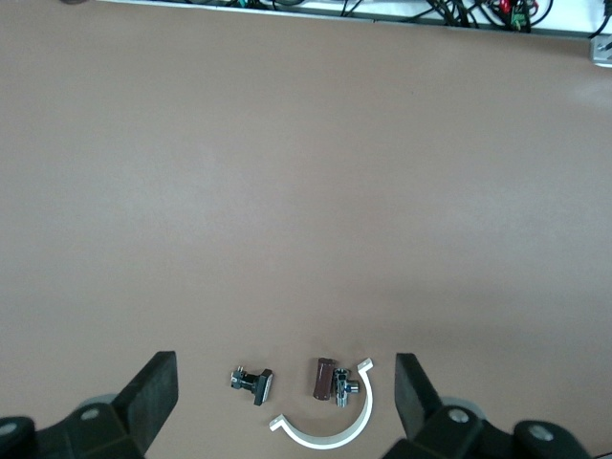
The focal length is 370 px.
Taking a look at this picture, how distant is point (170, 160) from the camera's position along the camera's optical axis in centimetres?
62.1

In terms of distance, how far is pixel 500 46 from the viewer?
24.82 inches

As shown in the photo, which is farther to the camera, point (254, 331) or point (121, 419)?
point (254, 331)

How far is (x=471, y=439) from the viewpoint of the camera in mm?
95

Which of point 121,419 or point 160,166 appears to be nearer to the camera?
point 121,419

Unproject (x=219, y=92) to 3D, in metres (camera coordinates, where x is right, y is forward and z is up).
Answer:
(-0.151, 0.623, 0.238)

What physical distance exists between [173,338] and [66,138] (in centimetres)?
38.4

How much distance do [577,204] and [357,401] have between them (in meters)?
0.506

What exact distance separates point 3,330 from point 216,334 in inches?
14.07

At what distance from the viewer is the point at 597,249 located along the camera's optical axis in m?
0.632

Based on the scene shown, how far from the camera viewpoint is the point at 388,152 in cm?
62.7

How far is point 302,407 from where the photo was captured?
624mm

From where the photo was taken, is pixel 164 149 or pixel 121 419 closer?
pixel 121 419

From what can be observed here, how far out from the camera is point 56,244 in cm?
61.9

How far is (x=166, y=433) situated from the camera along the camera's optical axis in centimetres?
62.1

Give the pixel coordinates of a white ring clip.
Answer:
[327, 444]

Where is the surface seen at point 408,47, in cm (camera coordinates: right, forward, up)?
(17.0, 62.8, 31.8)

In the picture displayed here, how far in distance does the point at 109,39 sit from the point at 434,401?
736mm
